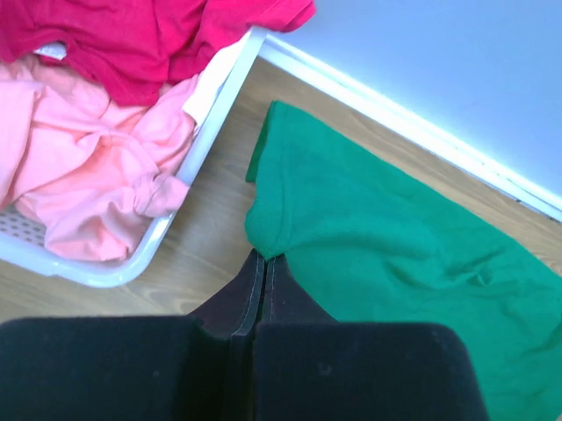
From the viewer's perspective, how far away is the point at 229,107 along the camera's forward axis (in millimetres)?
312

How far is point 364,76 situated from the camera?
17.55 inches

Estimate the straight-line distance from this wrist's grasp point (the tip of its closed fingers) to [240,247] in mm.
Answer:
259

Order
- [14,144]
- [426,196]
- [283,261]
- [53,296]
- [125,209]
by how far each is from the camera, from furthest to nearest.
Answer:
1. [426,196]
2. [53,296]
3. [14,144]
4. [125,209]
5. [283,261]

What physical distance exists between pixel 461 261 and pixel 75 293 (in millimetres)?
468

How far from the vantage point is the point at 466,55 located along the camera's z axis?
13.77 inches

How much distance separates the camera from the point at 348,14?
365 mm

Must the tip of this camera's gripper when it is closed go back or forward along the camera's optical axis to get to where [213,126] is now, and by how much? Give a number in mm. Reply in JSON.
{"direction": "forward", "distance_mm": 158}

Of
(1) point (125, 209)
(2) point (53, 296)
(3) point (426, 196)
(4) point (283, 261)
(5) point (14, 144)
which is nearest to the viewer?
(4) point (283, 261)

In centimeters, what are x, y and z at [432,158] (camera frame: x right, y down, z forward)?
(20.6, -7.8, 47.2)

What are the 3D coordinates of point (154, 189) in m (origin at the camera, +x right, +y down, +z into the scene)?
(-0.101, -0.019, 0.269)

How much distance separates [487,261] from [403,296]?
0.139 metres

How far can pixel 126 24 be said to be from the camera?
0.333 metres

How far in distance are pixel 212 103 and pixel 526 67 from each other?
1.006ft

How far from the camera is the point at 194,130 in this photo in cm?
32.2

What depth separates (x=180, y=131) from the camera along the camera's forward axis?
0.322 meters

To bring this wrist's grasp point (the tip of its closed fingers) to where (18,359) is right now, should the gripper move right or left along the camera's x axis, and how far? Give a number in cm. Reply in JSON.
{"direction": "left", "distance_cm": 1.8}

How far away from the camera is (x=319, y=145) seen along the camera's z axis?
1.298 ft

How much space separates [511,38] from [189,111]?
11.86 inches

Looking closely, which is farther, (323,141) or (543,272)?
(543,272)

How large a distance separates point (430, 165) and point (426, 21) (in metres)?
0.194

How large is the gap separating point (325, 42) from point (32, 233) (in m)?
0.372

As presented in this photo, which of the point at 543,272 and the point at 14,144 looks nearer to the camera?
the point at 14,144

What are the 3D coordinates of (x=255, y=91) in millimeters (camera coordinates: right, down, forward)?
(-35, -153, 427)

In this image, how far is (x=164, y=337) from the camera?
33 mm

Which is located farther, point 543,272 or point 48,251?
point 543,272

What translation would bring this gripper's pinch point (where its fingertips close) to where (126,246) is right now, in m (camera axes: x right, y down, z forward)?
(-0.128, 0.009, 0.143)
